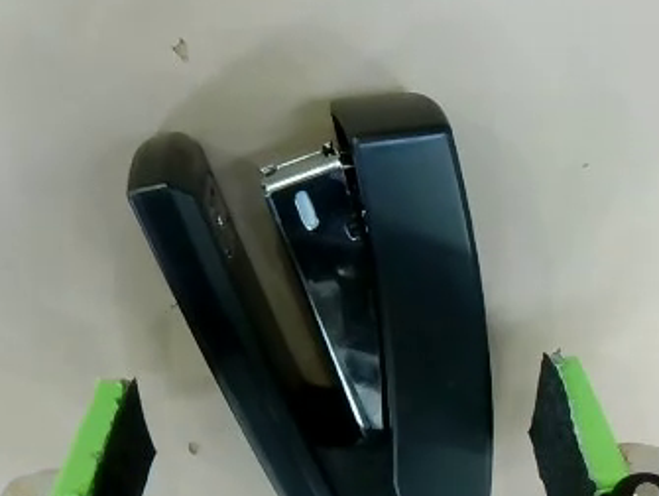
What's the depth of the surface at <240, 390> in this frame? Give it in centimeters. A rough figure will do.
13 centimeters.
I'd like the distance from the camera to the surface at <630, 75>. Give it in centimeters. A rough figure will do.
14 centimeters.
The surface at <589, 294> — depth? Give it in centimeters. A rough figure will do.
16 centimeters.
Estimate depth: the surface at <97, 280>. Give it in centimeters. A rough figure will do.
15 centimeters.
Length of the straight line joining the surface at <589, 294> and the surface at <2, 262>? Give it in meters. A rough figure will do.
0.13 meters.
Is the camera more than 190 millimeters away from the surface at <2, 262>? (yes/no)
No.
